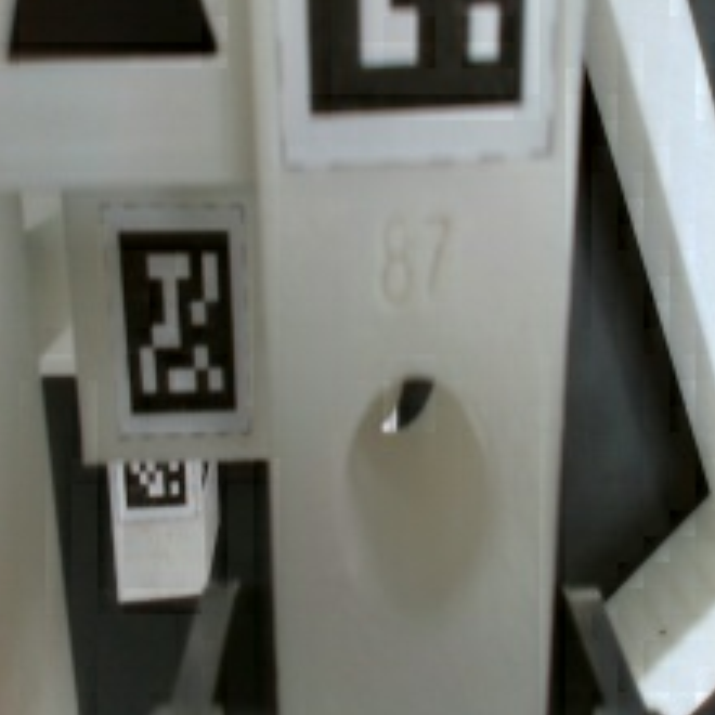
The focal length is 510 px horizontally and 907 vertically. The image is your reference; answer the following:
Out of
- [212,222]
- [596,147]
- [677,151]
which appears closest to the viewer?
[212,222]

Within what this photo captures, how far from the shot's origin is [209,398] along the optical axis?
0.314 feet

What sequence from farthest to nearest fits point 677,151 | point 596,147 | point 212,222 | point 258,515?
point 258,515, point 596,147, point 677,151, point 212,222

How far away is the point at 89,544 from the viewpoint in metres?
0.212

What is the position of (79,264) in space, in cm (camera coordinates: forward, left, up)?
(9.2, 4.9, 0.9)

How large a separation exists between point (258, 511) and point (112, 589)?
0.064 m

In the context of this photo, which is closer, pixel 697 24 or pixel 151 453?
pixel 151 453

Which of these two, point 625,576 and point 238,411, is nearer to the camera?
point 238,411

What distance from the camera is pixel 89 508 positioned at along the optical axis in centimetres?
21.0

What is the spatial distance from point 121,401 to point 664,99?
0.542 feet

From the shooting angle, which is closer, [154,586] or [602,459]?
[154,586]

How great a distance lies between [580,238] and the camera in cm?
19.8

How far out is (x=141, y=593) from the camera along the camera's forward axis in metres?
0.182

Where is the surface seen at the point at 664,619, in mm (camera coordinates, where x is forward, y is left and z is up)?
(205, -122, -59)

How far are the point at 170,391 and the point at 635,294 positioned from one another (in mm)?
180

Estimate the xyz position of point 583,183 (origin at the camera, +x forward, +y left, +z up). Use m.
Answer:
(0.194, -0.086, 0.037)

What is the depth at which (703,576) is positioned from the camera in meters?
0.202

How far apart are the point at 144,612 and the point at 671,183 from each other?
0.220 meters

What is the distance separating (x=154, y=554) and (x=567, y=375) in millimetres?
161

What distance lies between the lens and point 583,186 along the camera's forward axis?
19.4 centimetres

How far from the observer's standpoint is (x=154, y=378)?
0.314 ft

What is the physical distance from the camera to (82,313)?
0.094m
